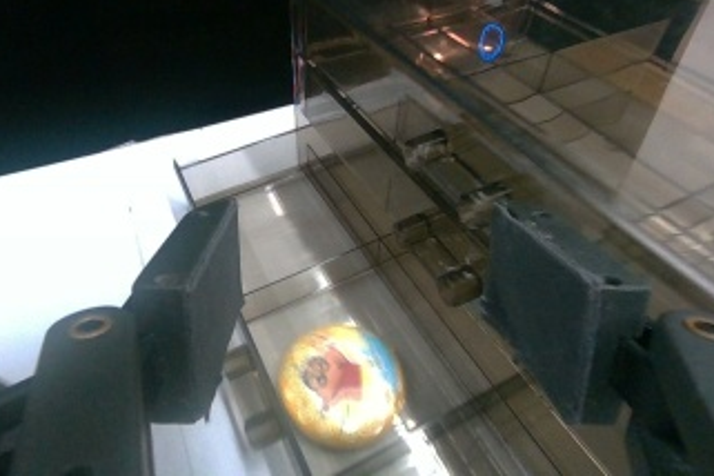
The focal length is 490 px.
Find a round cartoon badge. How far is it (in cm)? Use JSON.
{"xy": [341, 372], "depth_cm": 17.4}
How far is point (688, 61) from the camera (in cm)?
18.4
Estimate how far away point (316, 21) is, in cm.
18.4
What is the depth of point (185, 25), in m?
0.618
